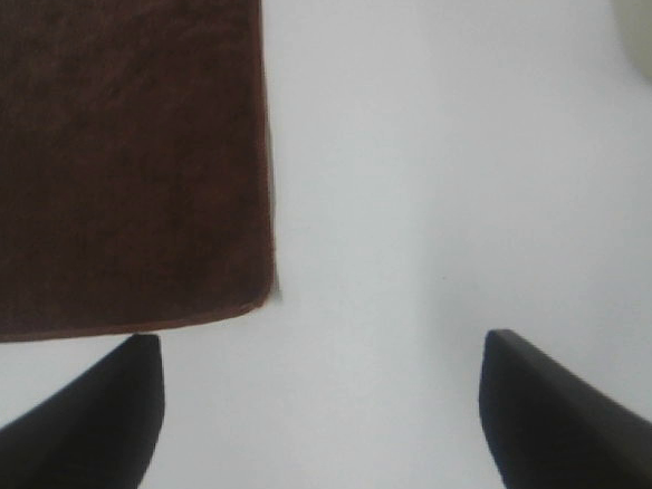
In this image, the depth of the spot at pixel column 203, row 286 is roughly 12 inches.
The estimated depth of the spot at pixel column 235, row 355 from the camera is 11 inches.
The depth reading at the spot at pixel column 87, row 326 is 12 inches.
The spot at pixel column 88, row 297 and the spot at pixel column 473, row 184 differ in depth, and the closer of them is the spot at pixel column 473, row 184.
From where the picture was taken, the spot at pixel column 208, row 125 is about 12 inches away.
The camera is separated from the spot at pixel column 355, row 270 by 11 inches.
